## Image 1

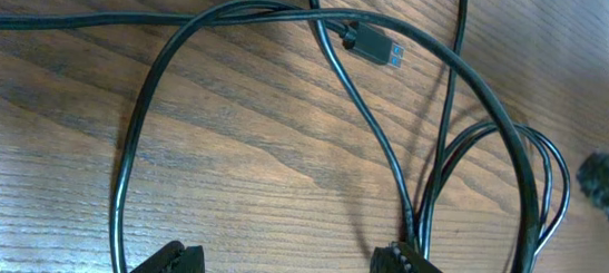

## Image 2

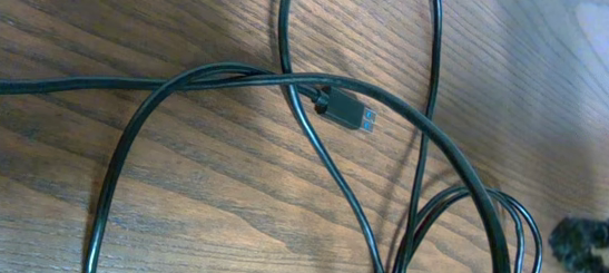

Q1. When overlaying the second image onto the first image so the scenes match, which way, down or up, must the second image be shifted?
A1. Up

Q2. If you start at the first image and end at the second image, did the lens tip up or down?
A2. Up

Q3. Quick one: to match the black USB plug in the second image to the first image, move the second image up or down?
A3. Up

